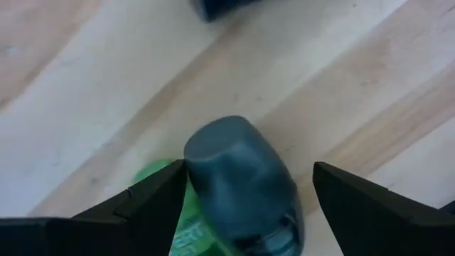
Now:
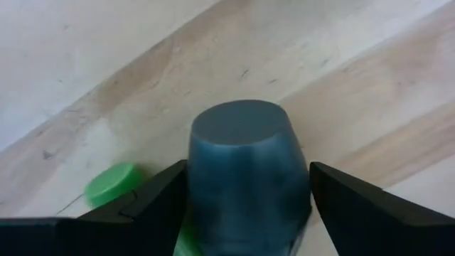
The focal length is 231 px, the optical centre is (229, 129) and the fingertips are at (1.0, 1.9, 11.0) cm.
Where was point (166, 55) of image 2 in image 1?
[172, 92]
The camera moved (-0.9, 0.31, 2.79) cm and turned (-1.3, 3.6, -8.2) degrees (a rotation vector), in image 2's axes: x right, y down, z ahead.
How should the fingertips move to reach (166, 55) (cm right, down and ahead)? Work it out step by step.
Same point in image 1: (172, 92)
Lens distortion: small
Corrected for the turn = (172, 92) rotated by (1.3, -3.6, 8.2) degrees = (163, 77)
Parallax in y = 77 − 55 = 22 px
Pixels from centre = 77 − 129 = -52 px
Depth = (focal length × move down − pixels from centre × move ahead) ÷ parallax = (231 × 0.31 − (-52) × 2.79) ÷ 22 = (71.61 − (-145.08)) ÷ 22 = 216.69 ÷ 22 = 9.8 cm
Right of the camera = (x − centre x) × depth ÷ focal length = (166 − 229) × 9.8 ÷ 231 = -2.7 cm
Down from the camera = (y − centre y) × depth ÷ focal length = (55 − 129) × 9.8 ÷ 231 = -3.1 cm
Offset = (right, down, depth) − fingertips = (-2.7, -3.1, 9.8) − (1.0, 1.9, 11.0) = (-3.7, -5.0, -1.2) cm
Between the fingers? no
